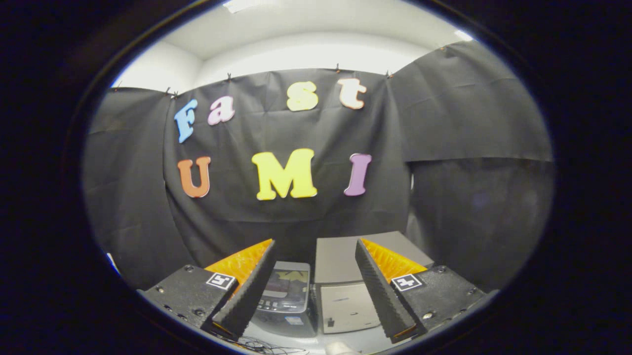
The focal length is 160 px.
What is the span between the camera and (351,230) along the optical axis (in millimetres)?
1002

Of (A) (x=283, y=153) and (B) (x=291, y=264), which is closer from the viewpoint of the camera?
(B) (x=291, y=264)

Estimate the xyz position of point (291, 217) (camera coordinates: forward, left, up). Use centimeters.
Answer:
(94.3, 17.8, -26.8)

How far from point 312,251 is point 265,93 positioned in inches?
50.07

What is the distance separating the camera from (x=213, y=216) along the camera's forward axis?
89.6 centimetres

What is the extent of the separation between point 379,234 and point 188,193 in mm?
1259

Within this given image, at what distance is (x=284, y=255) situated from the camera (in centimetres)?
98.2

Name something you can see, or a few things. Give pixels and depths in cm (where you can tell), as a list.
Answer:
- small grey washing machine [286,296]
- grey box [345,257]: 49.7 cm

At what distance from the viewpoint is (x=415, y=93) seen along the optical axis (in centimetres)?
67.8

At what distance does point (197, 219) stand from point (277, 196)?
2.294 ft

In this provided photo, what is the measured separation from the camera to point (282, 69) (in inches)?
33.41

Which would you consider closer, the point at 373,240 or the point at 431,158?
the point at 373,240

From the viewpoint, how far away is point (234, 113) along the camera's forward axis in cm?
85.3

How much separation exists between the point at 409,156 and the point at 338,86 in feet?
2.316

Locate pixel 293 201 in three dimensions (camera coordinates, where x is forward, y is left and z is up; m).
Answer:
(0.932, 0.164, -0.155)

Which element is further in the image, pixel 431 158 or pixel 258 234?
pixel 258 234

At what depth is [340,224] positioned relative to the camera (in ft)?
3.248

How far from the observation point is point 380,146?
0.941 metres
